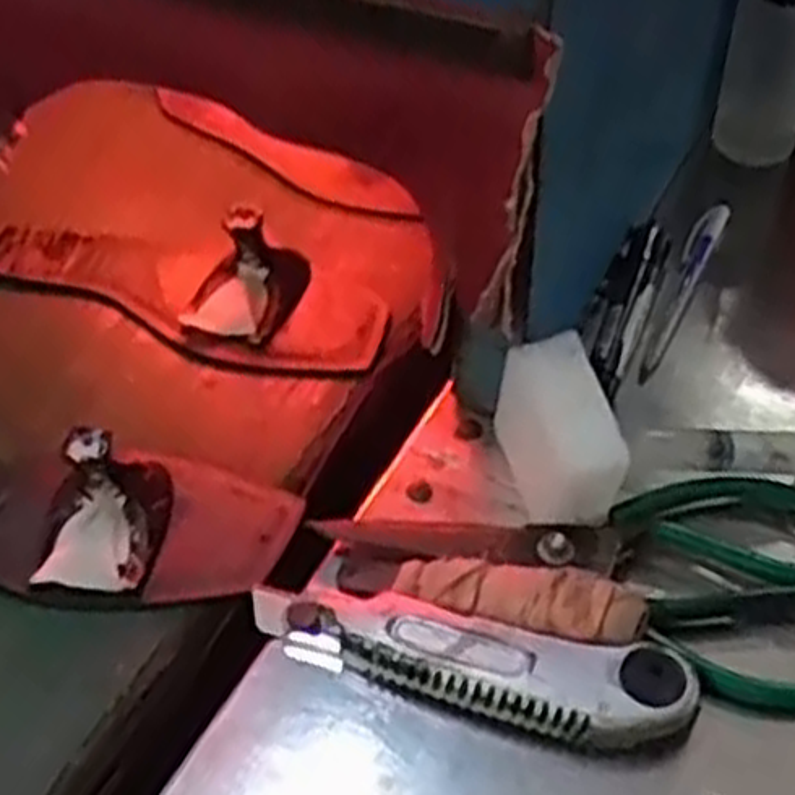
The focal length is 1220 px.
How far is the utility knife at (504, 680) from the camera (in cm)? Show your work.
Opposite edges: (256, 621), (698, 706)
True size across the line of sight ~ 16.0 cm
Size in pixels = sqrt((698 - 256)**2 + (706 - 621)**2) = 450 px
Depth = focal length * true size / size in pixels = 1220 * 16.0 / 450 = 43.4 cm
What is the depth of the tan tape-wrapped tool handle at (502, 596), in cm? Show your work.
Opposite edges: (398, 567), (644, 622)
True size across the line of sight ~ 9.3 cm
Size in pixels = sqrt((644 - 398)**2 + (622 - 567)**2) = 252 px
Depth = focal length * true size / size in pixels = 1220 * 9.3 / 252 = 45.0 cm
